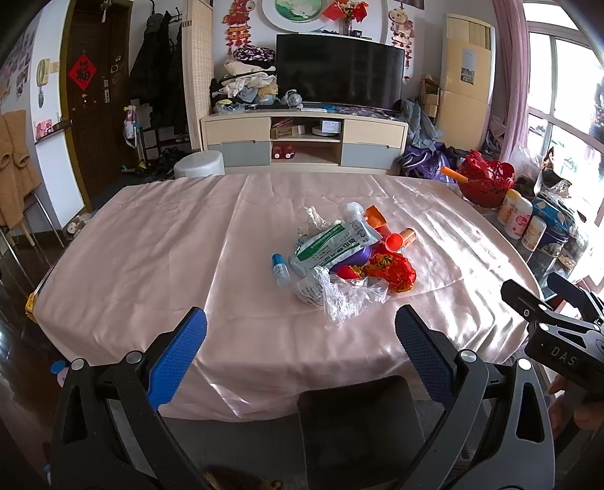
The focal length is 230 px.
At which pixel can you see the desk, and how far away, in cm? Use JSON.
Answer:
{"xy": [159, 241], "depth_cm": 36.5}

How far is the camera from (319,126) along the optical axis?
1.55 m

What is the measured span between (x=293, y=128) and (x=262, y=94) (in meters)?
0.38

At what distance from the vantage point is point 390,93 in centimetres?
159.2

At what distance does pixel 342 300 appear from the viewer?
0.819 ft

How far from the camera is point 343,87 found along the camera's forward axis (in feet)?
5.14

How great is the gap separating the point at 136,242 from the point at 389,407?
53.2cm

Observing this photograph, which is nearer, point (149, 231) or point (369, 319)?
point (369, 319)

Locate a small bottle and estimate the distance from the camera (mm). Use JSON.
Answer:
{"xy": [280, 271], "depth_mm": 303}

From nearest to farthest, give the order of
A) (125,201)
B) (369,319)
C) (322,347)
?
1. (322,347)
2. (369,319)
3. (125,201)

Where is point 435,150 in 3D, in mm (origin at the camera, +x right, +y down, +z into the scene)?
(1040, -722, 1496)

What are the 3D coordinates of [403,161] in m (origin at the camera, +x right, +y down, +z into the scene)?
(0.743, -0.596, 1.520)

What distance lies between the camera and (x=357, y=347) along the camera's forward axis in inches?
9.09

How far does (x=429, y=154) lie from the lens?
1.50 m

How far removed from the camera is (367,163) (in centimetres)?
158.3

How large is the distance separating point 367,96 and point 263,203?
5.680 feet

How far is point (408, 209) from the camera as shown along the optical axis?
0.48 meters

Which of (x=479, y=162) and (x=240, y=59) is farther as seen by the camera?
(x=240, y=59)

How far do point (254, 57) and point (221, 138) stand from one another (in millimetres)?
721

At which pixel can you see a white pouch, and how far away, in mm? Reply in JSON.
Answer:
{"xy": [332, 247], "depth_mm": 317}
